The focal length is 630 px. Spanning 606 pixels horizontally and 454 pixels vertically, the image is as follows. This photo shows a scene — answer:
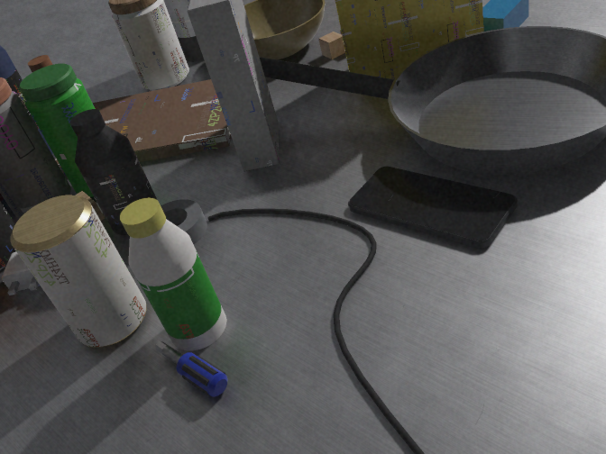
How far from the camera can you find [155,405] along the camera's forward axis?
1.566 feet

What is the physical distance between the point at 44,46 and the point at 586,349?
1.108 m

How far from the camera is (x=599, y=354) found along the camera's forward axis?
0.426 m

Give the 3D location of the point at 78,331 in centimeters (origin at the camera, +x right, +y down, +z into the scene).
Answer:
(-18.9, 8.8, 52.5)

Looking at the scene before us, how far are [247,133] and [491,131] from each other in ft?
0.828

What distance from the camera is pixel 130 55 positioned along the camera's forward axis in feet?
2.899

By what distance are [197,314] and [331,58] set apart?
1.610 ft

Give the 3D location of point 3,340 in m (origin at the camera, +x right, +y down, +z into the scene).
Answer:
(-0.277, 0.105, 0.574)

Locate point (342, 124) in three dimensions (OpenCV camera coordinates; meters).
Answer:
(0.045, -0.118, 0.725)

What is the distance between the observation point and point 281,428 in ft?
1.436

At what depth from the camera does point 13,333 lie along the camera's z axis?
57.8cm

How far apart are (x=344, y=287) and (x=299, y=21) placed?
21.98 inches

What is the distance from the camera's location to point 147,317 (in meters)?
0.554

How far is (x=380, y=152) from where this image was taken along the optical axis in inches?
26.18

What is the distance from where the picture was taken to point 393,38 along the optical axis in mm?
743

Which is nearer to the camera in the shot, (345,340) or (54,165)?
(345,340)

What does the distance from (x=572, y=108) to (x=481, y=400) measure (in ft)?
1.172

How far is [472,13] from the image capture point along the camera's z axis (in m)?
0.728

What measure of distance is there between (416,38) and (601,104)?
223 millimetres
